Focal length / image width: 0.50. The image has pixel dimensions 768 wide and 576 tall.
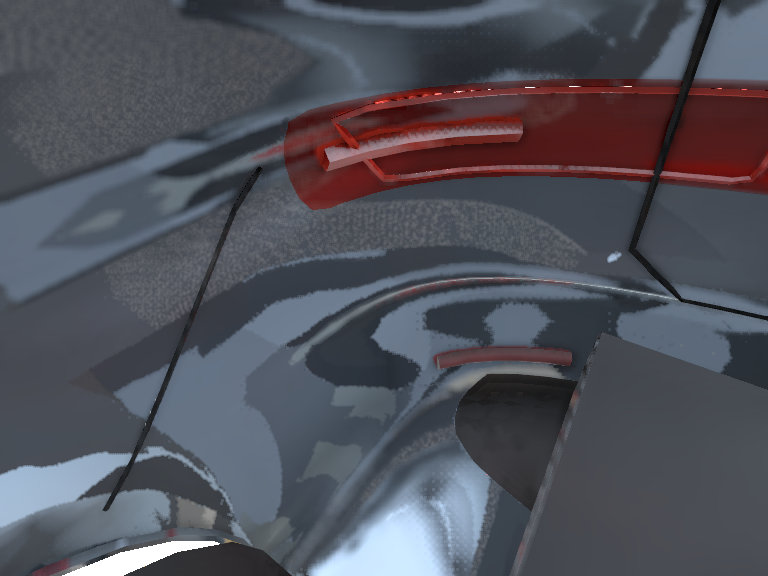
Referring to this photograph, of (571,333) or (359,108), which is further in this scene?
(571,333)

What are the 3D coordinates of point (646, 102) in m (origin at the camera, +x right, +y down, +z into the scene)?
(0.253, -0.179, 0.387)

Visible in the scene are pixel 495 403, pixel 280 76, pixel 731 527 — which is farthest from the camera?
pixel 495 403

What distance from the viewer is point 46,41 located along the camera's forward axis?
0.17m

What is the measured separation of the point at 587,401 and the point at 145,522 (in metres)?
0.47

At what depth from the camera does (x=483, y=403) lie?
0.77 m

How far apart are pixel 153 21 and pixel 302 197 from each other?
0.668 feet

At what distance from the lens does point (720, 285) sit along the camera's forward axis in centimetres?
49.6

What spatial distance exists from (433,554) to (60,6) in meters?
0.77

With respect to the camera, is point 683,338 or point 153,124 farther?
point 683,338

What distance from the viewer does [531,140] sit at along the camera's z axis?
1.447 ft

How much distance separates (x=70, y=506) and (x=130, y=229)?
0.23m

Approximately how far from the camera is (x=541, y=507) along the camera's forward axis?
0.35m

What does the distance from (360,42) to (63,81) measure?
7.34 inches

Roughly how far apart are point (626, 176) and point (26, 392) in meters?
0.57

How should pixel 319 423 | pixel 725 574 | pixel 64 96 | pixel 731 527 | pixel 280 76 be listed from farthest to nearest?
pixel 319 423 > pixel 731 527 > pixel 725 574 > pixel 280 76 > pixel 64 96

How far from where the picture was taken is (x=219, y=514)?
1.595ft

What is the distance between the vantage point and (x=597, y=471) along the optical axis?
14.44 inches

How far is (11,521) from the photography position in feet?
0.93

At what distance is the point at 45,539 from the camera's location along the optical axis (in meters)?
0.32

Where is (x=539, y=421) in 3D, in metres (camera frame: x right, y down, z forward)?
(0.292, 0.251, 0.754)

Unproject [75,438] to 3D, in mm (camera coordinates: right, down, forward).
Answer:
(-225, 110, 293)

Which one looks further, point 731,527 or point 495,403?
point 495,403
